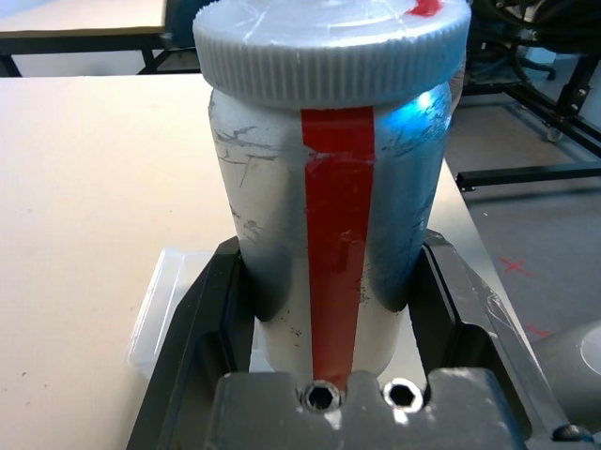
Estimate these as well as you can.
### the camera and pixel (33, 370) less than 9 cm apart? (Y/N)
N

### Between pixel (77, 283) and pixel (364, 271), which is nearer the lens?
Pixel (364, 271)

### Can you tell me whether pixel (159, 284) or pixel (482, 124) is closer to the camera?
Pixel (159, 284)

### Where along the depth axis is pixel (596, 142), counting from the camera, in cm?
164.5 cm

### Work out how far pixel (241, 399) is from the camera's viewpoint. Measure in cm.
6.2 cm

